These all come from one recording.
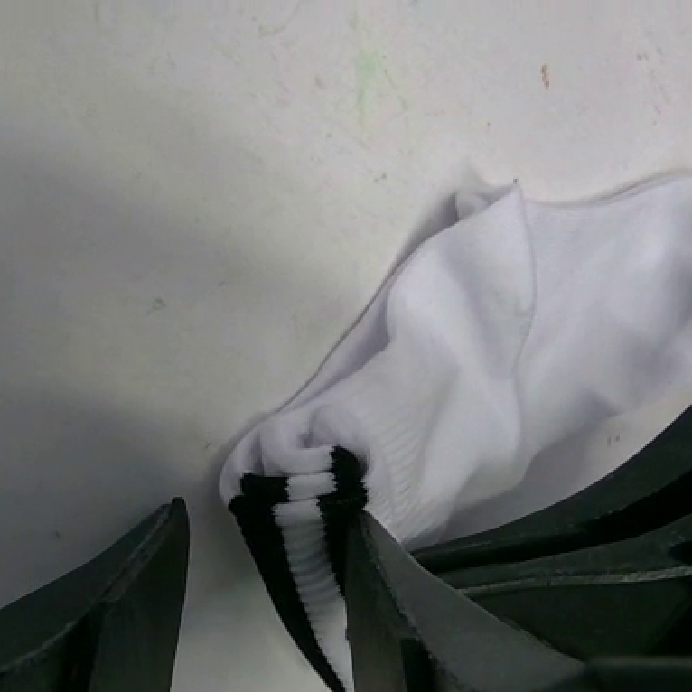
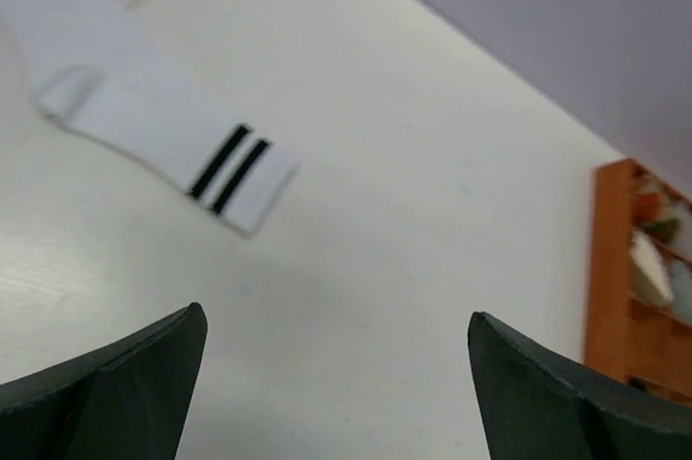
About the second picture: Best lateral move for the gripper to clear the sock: right.
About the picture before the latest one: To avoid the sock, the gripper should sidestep left.
